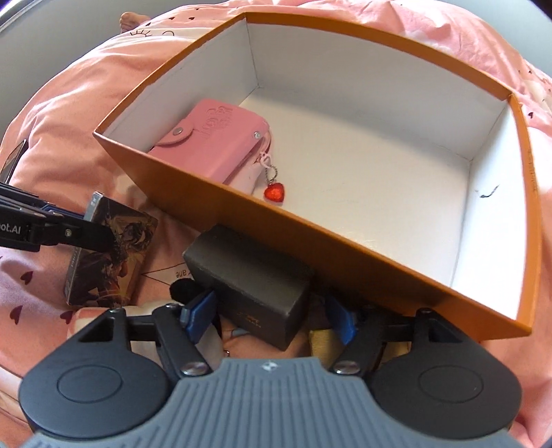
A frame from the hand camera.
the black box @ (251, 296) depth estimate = 13.1 centimetres.
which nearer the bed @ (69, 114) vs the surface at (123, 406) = The surface at (123, 406).
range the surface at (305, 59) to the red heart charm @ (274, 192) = 16.4 centimetres.
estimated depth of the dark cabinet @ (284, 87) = No dark cabinet in view.
